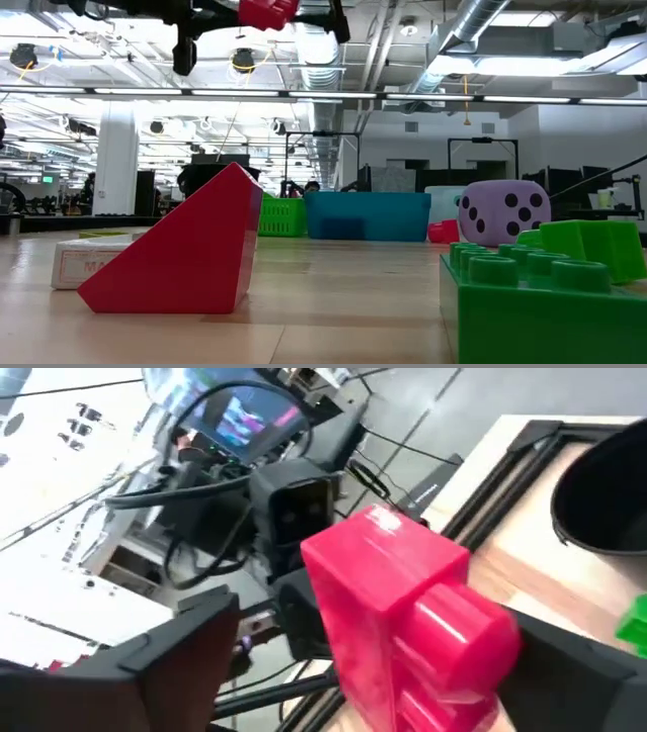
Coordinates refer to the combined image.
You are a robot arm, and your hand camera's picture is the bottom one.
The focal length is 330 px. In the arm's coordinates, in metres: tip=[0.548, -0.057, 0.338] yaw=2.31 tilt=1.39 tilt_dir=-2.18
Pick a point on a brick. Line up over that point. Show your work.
Brick: pixel (393, 600)
Going straight down, the gripper lands at: (355, 607)
Error right in the picture: about 0.024 m
Error up in the picture: about -0.024 m (measured parallel to the ground, though from here the point appears above the landing spot)
Picture right, in the arm's axes = (cos(yaw), sin(yaw)) = (cos(2.31), sin(2.31)) = (-0.674, 0.739)
Picture up, in the arm's axes = (-sin(yaw), cos(yaw)) = (-0.739, -0.674)
Move = error right * picture right + error up * picture up = 0.024 * (-0.674, 0.739) + (-0.024) * (-0.739, -0.674) = (0.002, 0.034) m
Target = tip + move = (0.548, -0.057) + (0.002, 0.034) = (0.550, -0.023) m
Distance to move = sqrt(0.002^2 + 0.034^2) = 0.034 m
Already lined up (within 0.02 m)? 0.034 >= 0.02, so no
